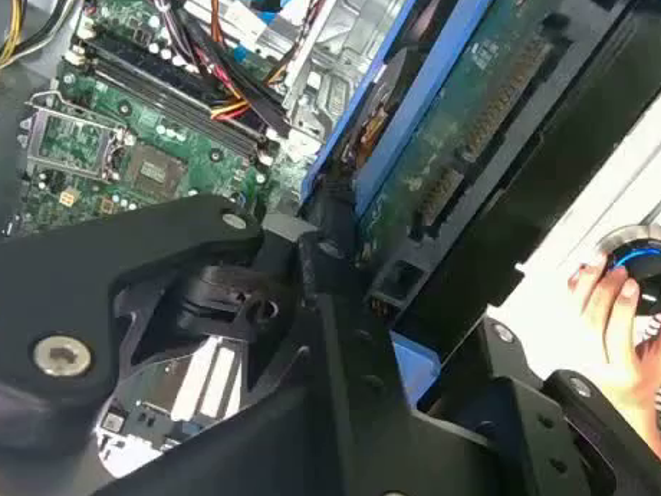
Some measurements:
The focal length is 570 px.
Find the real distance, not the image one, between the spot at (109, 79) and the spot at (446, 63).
0.353 meters.
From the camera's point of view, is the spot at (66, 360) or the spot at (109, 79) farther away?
The spot at (109, 79).
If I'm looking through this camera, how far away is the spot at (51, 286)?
0.074 meters.
